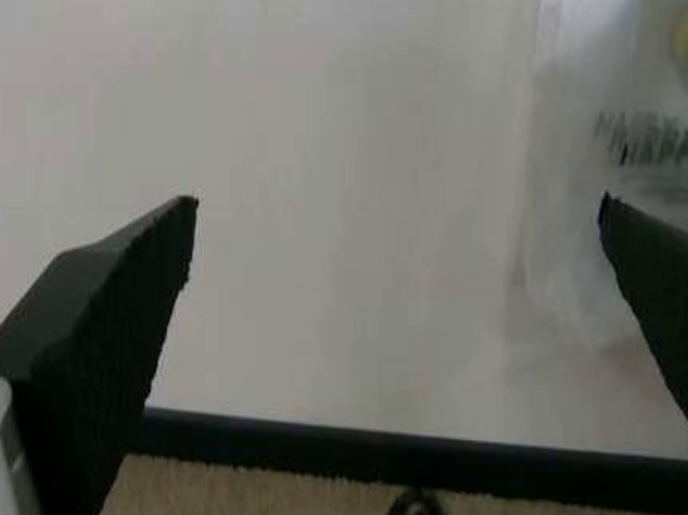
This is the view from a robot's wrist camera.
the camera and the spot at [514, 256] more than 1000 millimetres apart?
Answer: no
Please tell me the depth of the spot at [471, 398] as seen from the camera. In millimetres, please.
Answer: ~530 millimetres
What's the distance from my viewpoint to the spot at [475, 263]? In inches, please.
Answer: ~18.9 inches
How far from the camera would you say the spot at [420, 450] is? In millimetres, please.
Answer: ~553 millimetres
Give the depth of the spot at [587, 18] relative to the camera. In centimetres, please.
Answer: ~36.7 centimetres
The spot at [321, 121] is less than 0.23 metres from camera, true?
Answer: no
